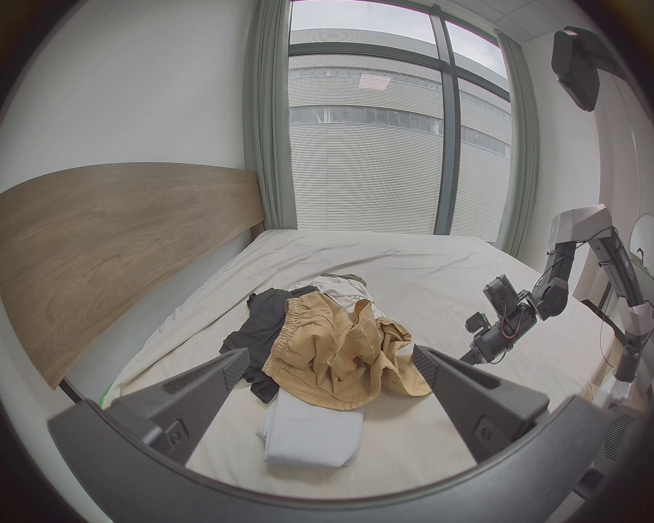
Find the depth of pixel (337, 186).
approx. 141.5 centimeters

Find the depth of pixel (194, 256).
approx. 61.2 centimeters

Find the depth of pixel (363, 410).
approx. 25.3 centimeters

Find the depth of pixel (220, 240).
approx. 80.0 centimeters

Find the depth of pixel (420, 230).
approx. 155.9 centimeters

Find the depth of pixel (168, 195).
approx. 46.9 centimeters

